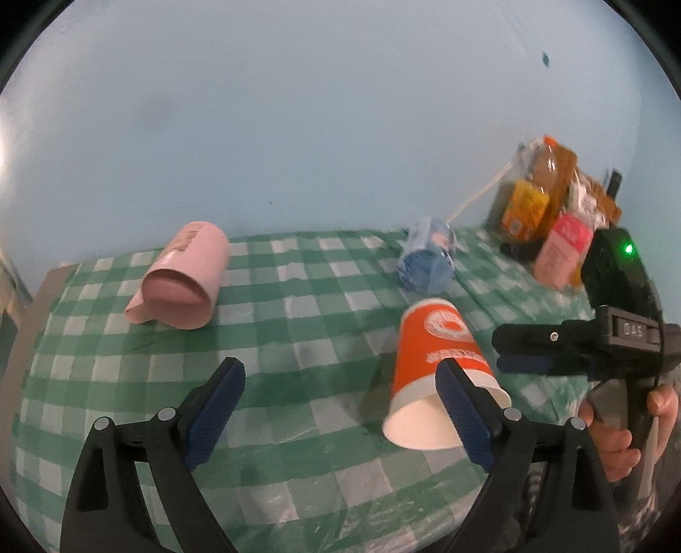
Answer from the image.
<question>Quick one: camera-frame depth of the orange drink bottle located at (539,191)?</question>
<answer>15.9 inches</answer>
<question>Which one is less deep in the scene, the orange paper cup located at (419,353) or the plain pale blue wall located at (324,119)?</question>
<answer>the orange paper cup</answer>
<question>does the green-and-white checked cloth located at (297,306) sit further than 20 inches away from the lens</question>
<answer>no</answer>
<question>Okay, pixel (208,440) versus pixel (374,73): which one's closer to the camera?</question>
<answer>pixel (208,440)</answer>
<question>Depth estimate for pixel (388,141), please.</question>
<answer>13.5 inches</answer>
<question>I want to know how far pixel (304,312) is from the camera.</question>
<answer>10.5 inches</answer>
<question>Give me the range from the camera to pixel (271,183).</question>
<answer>13.1 inches</answer>
